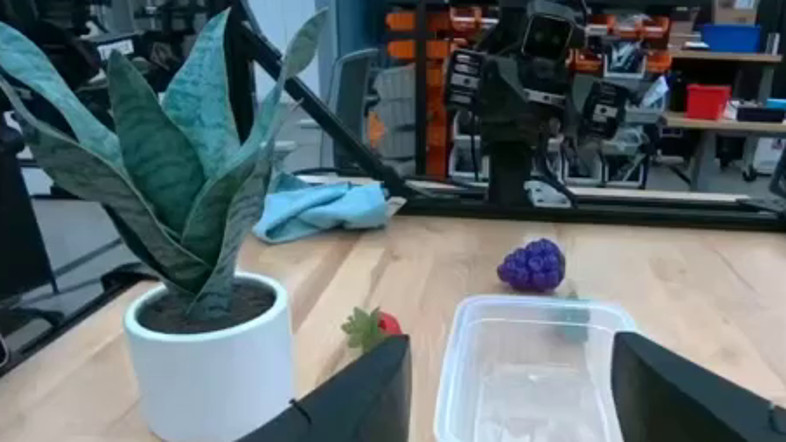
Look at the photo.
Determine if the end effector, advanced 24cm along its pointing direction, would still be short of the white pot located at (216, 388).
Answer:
no
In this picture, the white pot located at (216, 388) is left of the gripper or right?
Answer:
left
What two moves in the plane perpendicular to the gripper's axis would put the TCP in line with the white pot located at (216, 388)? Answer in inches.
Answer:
5.9in left, 5.1in down
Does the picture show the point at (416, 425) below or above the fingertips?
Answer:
below
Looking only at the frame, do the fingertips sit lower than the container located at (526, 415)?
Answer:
no
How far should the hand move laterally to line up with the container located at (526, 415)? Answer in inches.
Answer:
1.4in right
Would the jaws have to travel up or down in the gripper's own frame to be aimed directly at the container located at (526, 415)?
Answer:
down
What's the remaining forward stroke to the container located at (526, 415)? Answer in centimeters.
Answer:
21.8cm
